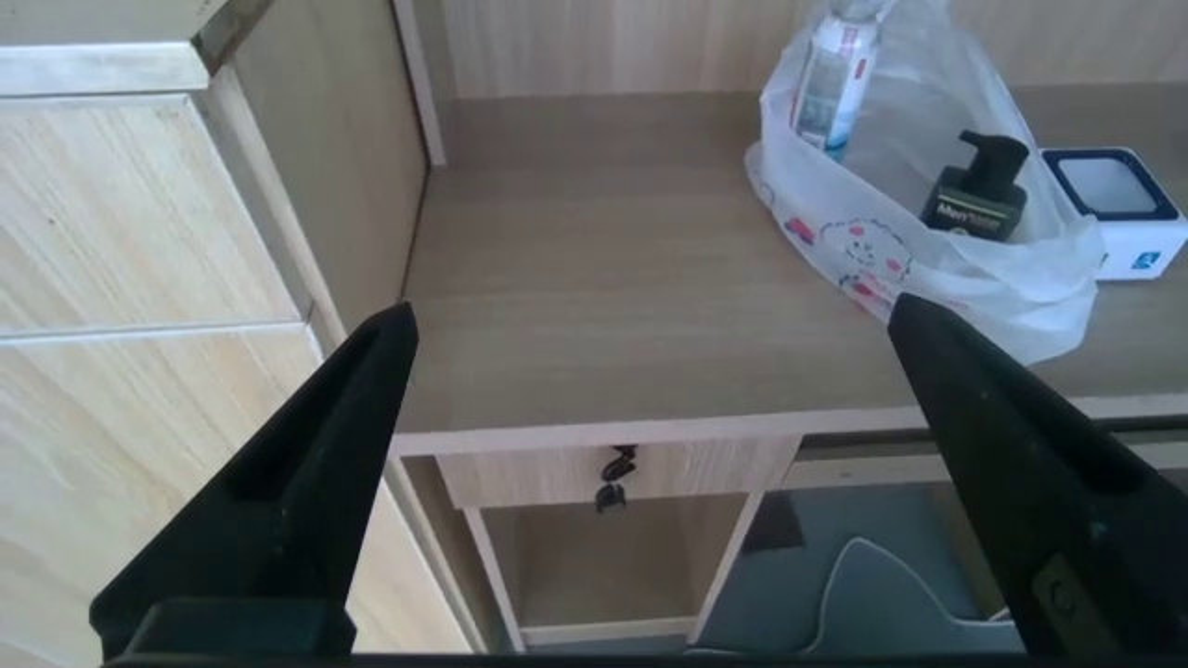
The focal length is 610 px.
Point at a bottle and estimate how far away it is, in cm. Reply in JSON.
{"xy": [843, 45], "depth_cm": 47.2}
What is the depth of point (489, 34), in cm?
63.6
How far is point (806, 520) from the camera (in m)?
1.071
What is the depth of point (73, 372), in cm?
34.5
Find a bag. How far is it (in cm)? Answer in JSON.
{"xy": [1016, 284], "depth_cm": 39.9}
